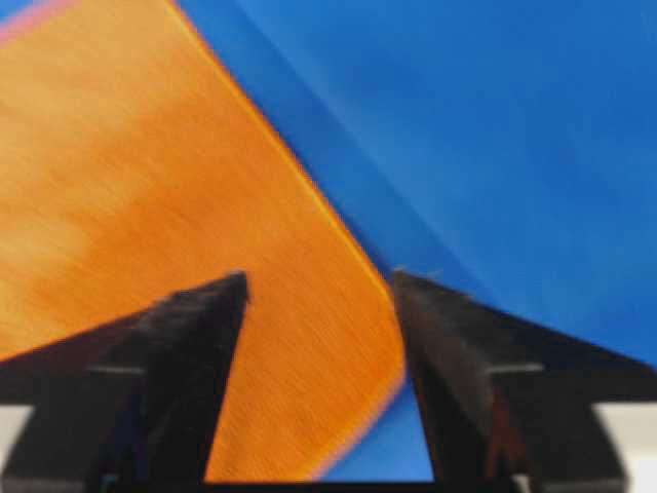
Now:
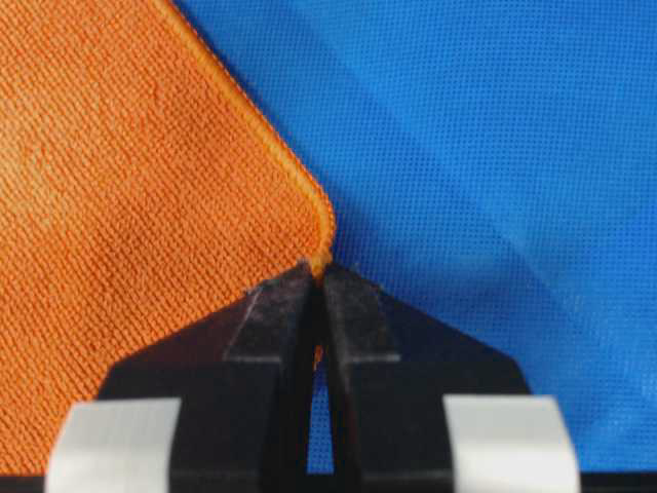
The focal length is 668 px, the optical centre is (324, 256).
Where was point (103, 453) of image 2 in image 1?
on the gripper
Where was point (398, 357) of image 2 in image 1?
on the gripper
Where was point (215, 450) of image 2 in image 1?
on the gripper
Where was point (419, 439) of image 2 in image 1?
on the gripper
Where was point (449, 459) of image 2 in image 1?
on the gripper
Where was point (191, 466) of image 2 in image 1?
on the gripper
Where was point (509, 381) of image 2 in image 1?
on the gripper
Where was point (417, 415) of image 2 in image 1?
on the gripper
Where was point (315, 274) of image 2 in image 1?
on the gripper
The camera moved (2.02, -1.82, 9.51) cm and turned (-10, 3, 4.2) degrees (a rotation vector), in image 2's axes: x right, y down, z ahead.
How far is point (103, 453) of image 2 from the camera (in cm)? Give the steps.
Same point in image 1: it moves with the camera, so can't triangulate
Estimated depth: about 7.3 cm
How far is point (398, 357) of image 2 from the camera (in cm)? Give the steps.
Same point in image 1: it moves with the camera, so can't triangulate
Estimated depth: about 8.9 cm
